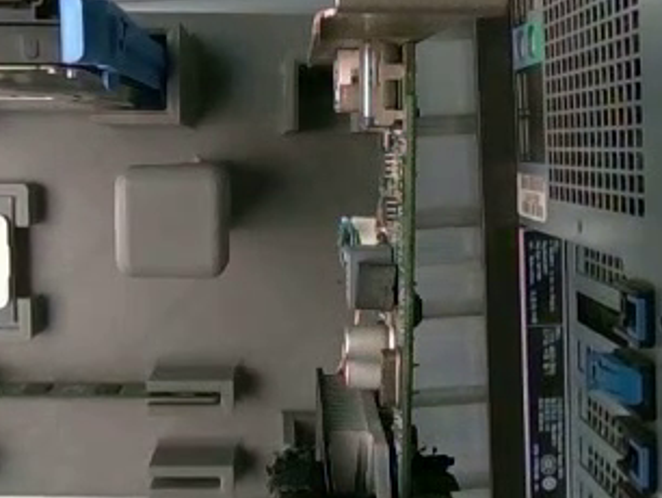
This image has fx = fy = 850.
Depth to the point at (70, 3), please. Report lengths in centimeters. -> 19.4 centimeters
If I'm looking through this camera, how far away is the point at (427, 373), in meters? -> 0.379 meters
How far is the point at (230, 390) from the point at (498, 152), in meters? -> 0.146 meters
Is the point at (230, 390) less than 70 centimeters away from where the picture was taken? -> Yep
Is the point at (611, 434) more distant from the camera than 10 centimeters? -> Yep
